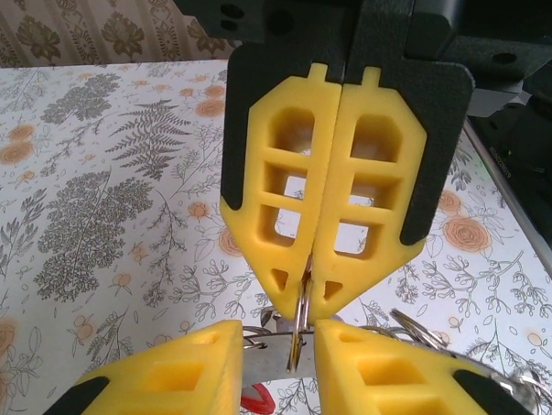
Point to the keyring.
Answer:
(300, 324)

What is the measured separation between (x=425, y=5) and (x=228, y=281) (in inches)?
10.10

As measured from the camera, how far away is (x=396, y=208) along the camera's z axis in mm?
84

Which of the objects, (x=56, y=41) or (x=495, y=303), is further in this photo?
(x=56, y=41)

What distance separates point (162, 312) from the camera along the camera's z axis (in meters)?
0.279

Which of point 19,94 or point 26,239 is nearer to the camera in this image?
point 26,239

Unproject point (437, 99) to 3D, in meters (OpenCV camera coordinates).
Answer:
(0.034, -0.023, 0.075)

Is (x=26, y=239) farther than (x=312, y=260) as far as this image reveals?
Yes

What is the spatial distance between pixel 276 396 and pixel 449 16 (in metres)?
0.236

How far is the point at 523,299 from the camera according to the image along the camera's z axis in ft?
0.906

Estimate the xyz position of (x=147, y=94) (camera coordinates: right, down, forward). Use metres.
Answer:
(-0.179, -0.157, 0.493)

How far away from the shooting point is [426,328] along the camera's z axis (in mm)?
264

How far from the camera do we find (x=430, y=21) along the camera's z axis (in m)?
0.071

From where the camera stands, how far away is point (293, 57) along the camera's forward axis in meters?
0.080

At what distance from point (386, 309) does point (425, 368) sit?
0.729ft

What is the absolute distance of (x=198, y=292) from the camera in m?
0.289

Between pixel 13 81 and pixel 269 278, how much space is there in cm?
62.9

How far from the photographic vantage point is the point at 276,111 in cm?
8.3
